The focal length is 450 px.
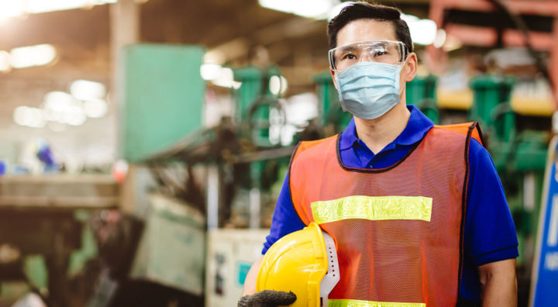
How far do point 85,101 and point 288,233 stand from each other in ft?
62.6

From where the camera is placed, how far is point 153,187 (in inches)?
186

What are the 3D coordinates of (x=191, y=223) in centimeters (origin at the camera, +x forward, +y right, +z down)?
(423, -83, 66)

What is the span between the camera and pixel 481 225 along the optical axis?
1.18 metres

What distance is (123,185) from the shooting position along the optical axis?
4852 millimetres

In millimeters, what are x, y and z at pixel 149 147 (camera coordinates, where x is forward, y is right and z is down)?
(4910, -1426, -64)

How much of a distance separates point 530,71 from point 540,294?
6525 millimetres

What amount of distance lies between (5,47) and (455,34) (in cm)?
1037

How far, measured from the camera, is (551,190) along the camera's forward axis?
2.43 meters

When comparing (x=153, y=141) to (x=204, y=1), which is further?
(x=204, y=1)

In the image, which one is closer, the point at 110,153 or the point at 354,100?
the point at 354,100

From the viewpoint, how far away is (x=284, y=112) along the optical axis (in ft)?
13.2

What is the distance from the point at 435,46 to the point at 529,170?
6.71 ft

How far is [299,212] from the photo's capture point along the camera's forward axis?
4.67 ft

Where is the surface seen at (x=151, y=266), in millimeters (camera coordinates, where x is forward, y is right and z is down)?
(4121, -1176, 1040)

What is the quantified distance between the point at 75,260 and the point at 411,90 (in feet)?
14.4

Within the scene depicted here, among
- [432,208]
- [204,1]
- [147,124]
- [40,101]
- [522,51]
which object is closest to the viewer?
[432,208]

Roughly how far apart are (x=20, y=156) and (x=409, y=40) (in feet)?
29.9

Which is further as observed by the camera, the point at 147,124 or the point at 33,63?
the point at 33,63

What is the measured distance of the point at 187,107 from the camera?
199 inches

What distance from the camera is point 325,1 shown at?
295 inches

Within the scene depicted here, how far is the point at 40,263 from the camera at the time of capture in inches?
203

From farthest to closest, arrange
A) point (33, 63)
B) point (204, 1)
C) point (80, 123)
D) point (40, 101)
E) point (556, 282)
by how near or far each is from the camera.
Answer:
point (80, 123) → point (40, 101) → point (33, 63) → point (204, 1) → point (556, 282)
